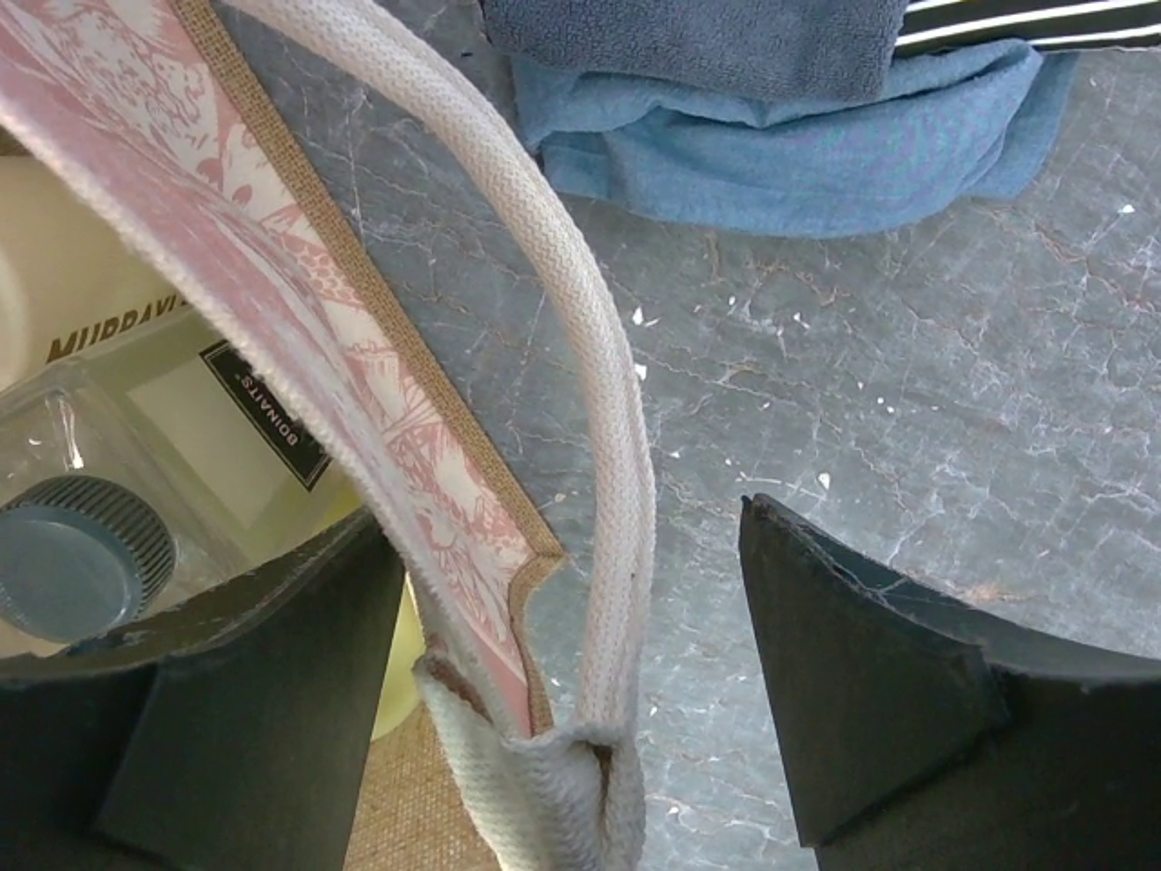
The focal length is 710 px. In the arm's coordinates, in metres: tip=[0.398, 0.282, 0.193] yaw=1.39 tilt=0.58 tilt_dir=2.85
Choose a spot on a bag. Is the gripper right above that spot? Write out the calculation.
Bag: at (135, 98)
Going straight down, the gripper lands at: (545, 351)
Error right in the image ~ -0.142 m
Error up in the image ~ 0.099 m
Image right, in the arm's axes = (cos(yaw), sin(yaw)) = (cos(1.39), sin(1.39)) = (0.180, 0.984)
Image up, in the arm's axes = (-sin(yaw), cos(yaw)) = (-0.984, 0.180)
Move = error right * image right + error up * image up = -0.142 * (0.180, 0.984) + 0.099 * (-0.984, 0.180) = (-0.123, -0.122) m
Target = tip + move = (0.398, 0.282) + (-0.123, -0.122) = (0.275, 0.160) m
Length of the move = sqrt((-0.123)**2 + (-0.122)**2) = 0.173 m
Lined up (within 0.02 m)? 0.173 >= 0.02, so no
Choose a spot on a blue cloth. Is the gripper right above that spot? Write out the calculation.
Blue cloth: at (965, 122)
Going straight down, the gripper lands at: (545, 351)
Error right in the image ~ 0.148 m
Error up in the image ~ 0.091 m
Image right, in the arm's axes = (cos(yaw), sin(yaw)) = (cos(1.39), sin(1.39)) = (0.180, 0.984)
Image up, in the arm's axes = (-sin(yaw), cos(yaw)) = (-0.984, 0.180)
Move = error right * image right + error up * image up = 0.148 * (0.180, 0.984) + 0.091 * (-0.984, 0.180) = (-0.063, 0.162) m
Target = tip + move = (0.398, 0.282) + (-0.063, 0.162) = (0.335, 0.444) m
Length of the move = sqrt((-0.063)**2 + 0.162**2) = 0.174 m
Lined up (within 0.02 m)? 0.174 >= 0.02, so no
